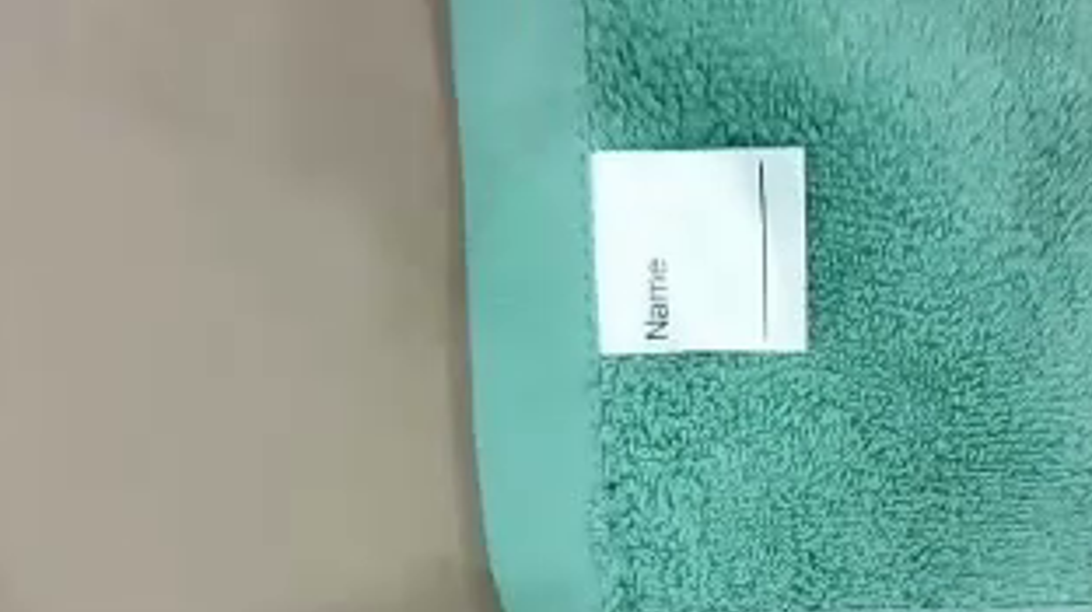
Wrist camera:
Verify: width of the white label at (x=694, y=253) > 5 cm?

Nope.

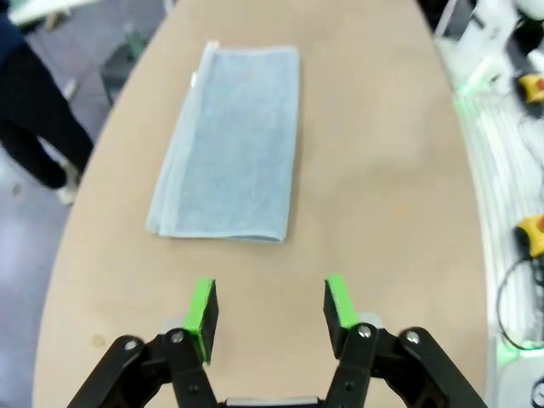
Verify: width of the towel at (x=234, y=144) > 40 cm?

Nope.

